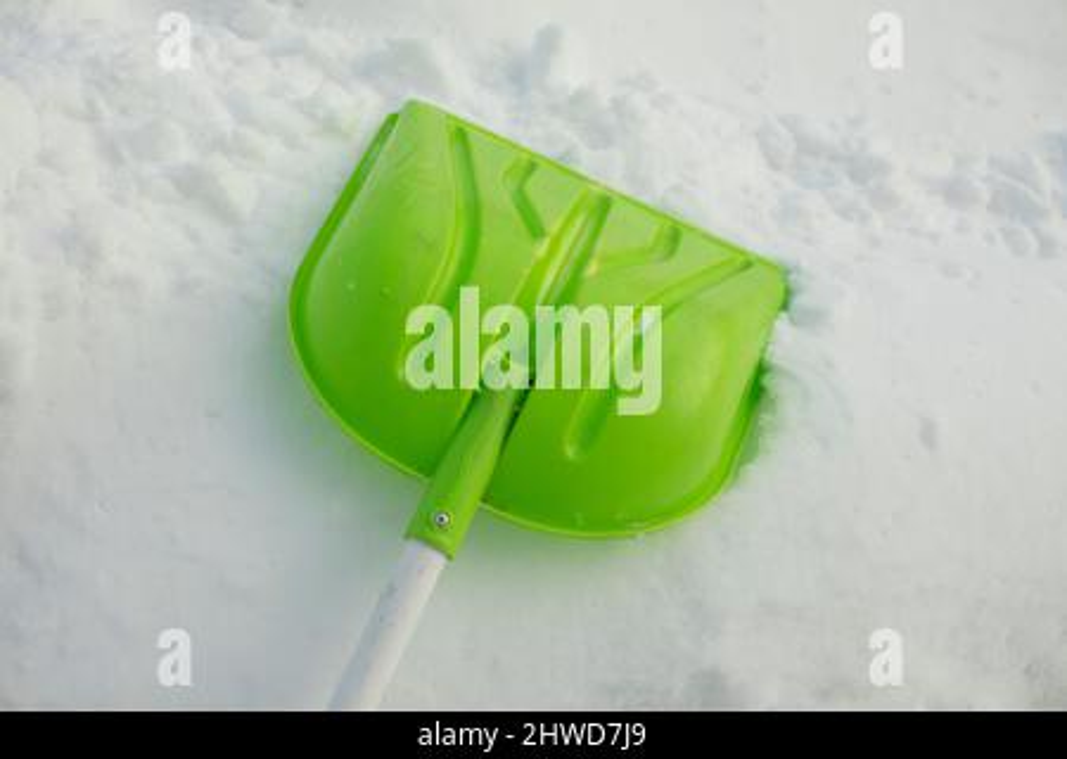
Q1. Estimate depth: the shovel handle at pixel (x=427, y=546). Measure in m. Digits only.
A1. 1.349

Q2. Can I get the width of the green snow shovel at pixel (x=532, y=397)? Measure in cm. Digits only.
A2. 43.8

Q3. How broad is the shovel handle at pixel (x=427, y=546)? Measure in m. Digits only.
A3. 0.039

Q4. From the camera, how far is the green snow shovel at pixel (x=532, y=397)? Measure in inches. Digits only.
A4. 55.6

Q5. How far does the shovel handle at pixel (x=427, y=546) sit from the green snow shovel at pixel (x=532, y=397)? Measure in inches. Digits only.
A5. 6.6

